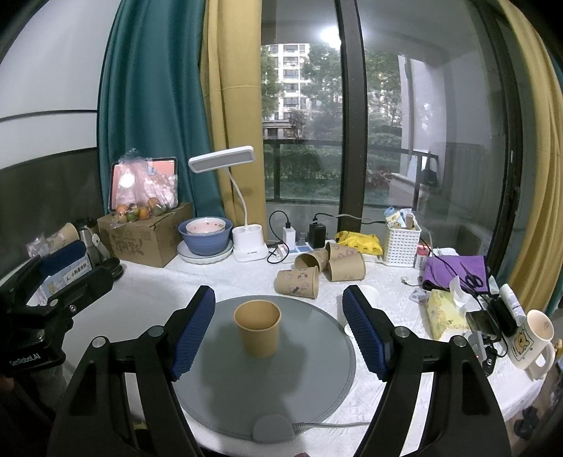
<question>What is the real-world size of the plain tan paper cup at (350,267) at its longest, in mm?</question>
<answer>91 millimetres</answer>
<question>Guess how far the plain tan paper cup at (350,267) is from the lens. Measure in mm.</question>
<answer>489 millimetres</answer>
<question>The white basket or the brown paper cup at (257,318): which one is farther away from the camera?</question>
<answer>the white basket</answer>
